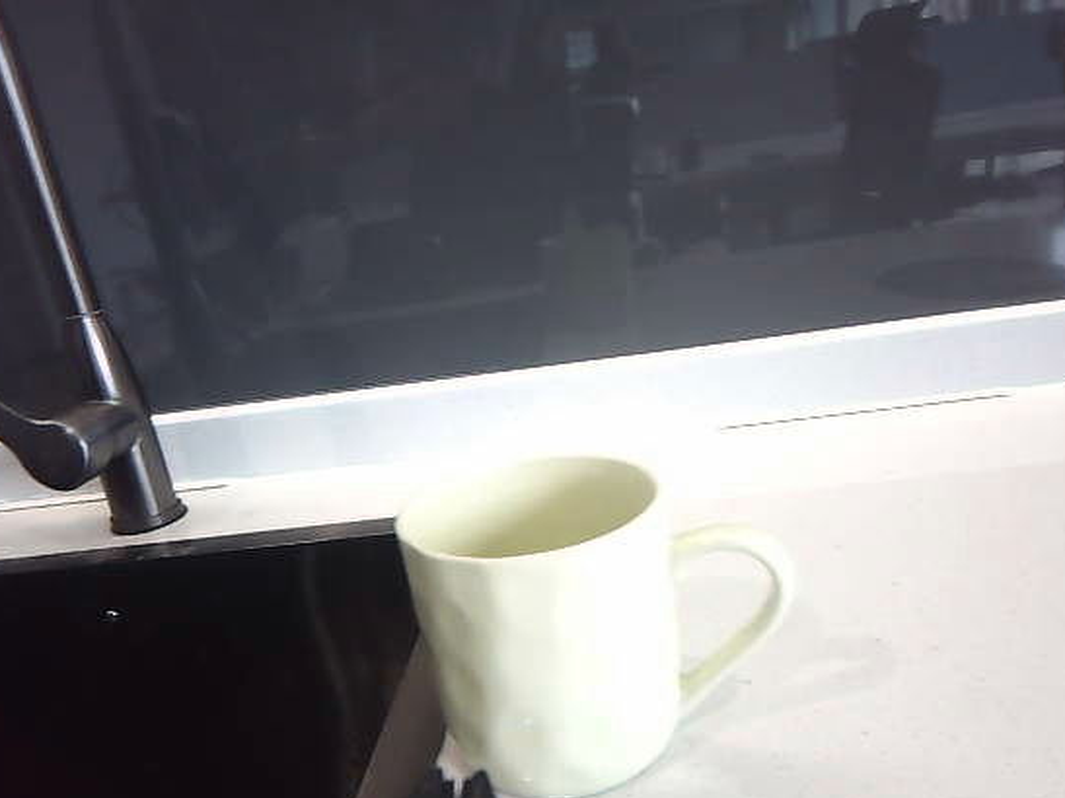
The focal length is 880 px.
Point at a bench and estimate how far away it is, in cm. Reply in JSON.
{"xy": [962, 721], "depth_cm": 29.7}
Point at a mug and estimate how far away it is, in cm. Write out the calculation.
Position in the image: (546, 621)
Edge pixels: (435, 661), (789, 562)
Size in the image = √((789 - 435)² + (661 - 562)²) = 368 px
Actual size ≈ 11.6 cm
Depth = focal length × actual size / size in the image = 880 × 11.6 / 368 = 27.7 cm
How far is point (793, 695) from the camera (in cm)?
32.1
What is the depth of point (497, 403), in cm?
61.1
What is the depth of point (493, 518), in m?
0.32
